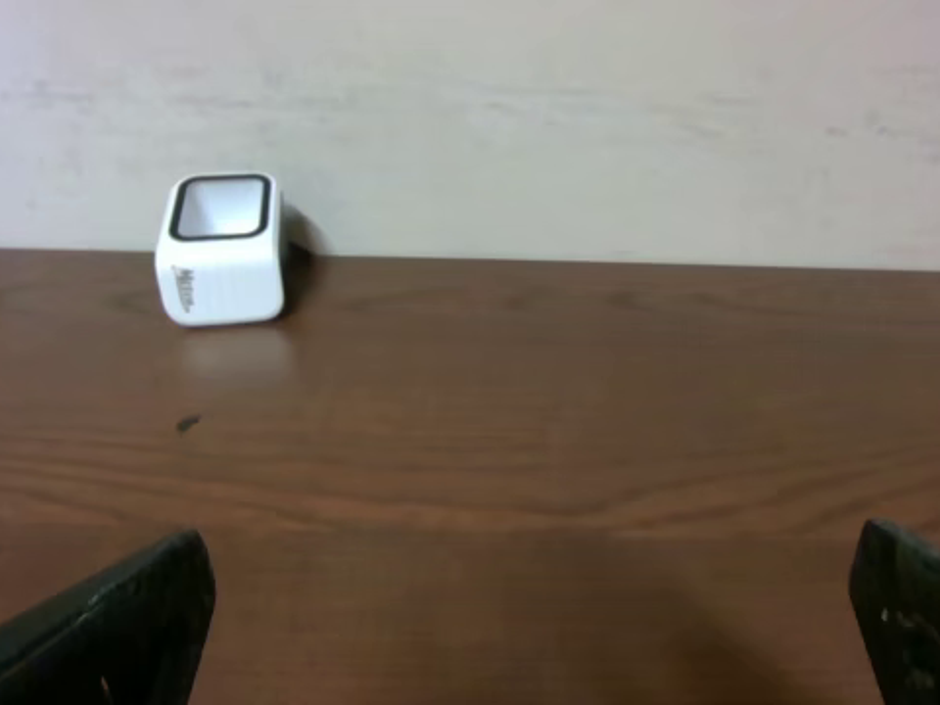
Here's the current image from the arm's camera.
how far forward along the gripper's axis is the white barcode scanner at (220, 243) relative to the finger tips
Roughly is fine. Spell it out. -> Thirty-nine centimetres
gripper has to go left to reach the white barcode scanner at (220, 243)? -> Yes
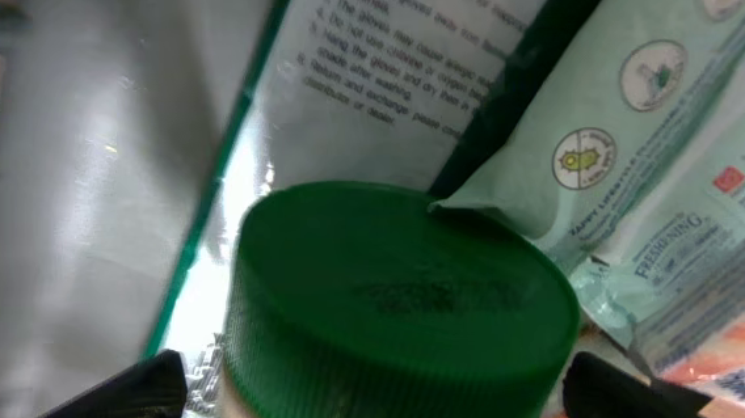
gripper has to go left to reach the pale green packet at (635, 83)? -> No
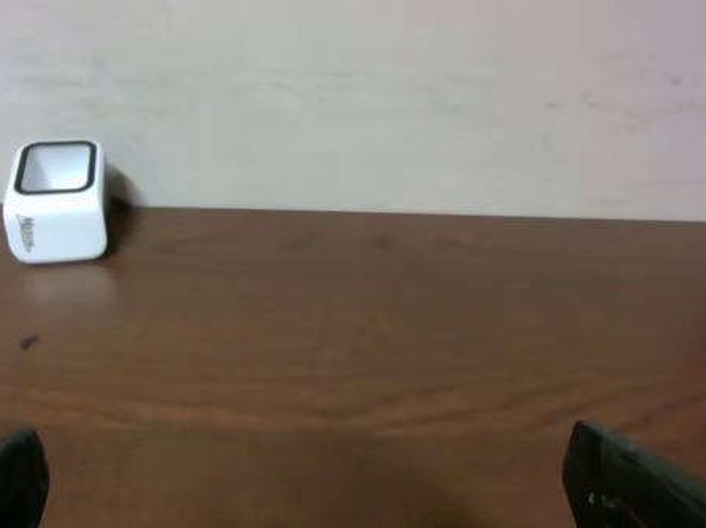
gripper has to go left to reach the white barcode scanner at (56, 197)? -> Yes
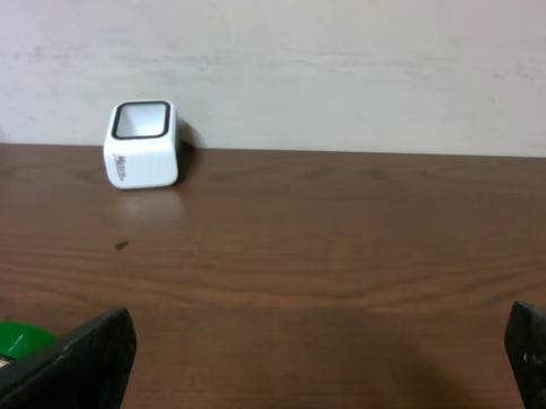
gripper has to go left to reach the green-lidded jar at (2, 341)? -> Yes
